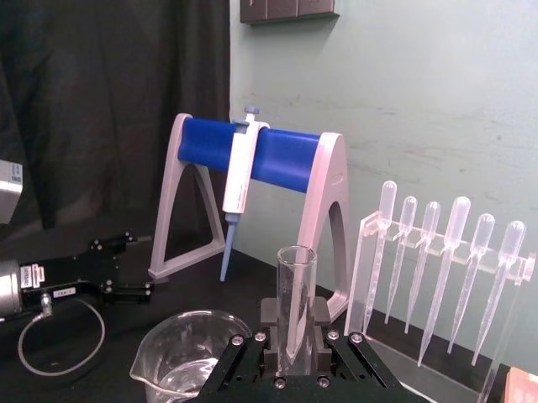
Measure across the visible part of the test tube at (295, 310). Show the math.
Actual span: about 1.5 cm
Edge pixels: (277, 310), (312, 311)
Span in pixels = sqrt((312 - 277)^2 + (311 - 310)^2) = 35 px
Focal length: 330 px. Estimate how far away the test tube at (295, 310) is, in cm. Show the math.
Distance = focal length * actual span / span in pixels = 330 * 1.5 / 35 = 14.1 cm
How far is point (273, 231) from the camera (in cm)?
102.0
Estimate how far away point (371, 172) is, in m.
0.773
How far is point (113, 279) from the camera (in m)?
0.384
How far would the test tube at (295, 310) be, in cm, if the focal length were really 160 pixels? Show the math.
Distance = focal length * actual span / span in pixels = 160 * 1.5 / 35 = 6.9 cm
